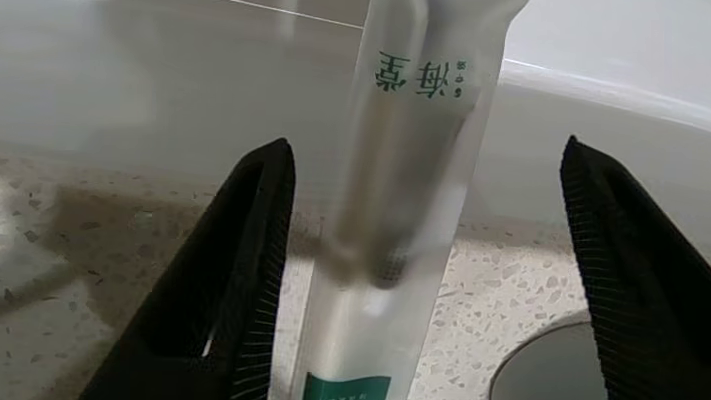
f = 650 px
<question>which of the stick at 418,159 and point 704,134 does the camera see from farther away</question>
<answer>Probably point 704,134.</answer>
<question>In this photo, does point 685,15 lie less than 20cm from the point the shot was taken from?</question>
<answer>nope</answer>
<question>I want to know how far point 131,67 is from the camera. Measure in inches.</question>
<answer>Point 131,67 sits about 9.0in away.</answer>
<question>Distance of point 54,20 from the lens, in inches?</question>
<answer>The depth is 9.3in.</answer>
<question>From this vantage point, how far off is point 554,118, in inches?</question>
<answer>I'd estimate 11.8in.</answer>
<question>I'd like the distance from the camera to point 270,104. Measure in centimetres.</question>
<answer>That's 23.5cm.</answer>
